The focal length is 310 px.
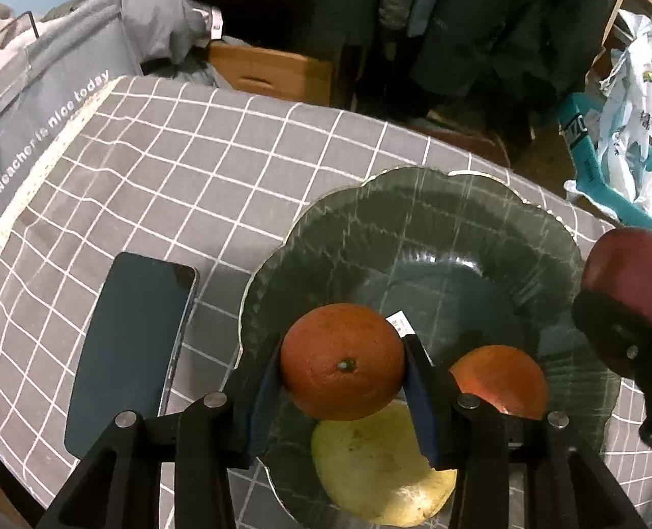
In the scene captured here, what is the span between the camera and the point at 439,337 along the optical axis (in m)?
0.20

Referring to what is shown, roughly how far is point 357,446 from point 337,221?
13.1 centimetres

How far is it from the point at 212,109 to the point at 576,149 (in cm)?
52.6

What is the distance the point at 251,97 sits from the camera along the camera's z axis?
25.2 cm

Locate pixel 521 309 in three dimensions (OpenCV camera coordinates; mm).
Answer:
(148, 35, 202)

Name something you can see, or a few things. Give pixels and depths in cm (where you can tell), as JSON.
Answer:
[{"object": "dark green scalloped plate", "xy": [424, 243], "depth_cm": 22.3}, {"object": "grey bag", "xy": [32, 121]}, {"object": "smaller orange fruit", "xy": [500, 382], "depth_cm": 13.4}, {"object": "grey checked tablecloth", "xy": [165, 172], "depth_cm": 23.8}, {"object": "yellow pear", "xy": [383, 481], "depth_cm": 10.9}, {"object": "dark phone", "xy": [131, 349], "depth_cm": 17.5}]

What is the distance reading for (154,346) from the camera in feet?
0.59

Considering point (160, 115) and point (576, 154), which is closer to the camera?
point (160, 115)

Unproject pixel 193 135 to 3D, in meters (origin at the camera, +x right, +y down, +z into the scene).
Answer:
(-0.123, -0.117, 0.250)

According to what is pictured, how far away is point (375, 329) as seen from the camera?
9.9cm

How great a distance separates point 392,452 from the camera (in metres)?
0.12

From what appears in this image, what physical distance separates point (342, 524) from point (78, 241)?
27.7 cm

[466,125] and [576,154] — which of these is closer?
[576,154]

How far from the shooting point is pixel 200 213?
22.9cm

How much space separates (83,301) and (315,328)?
20.5 cm

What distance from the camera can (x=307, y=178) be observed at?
24.0 cm

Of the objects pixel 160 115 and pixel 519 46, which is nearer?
pixel 160 115

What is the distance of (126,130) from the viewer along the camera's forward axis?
24.7cm
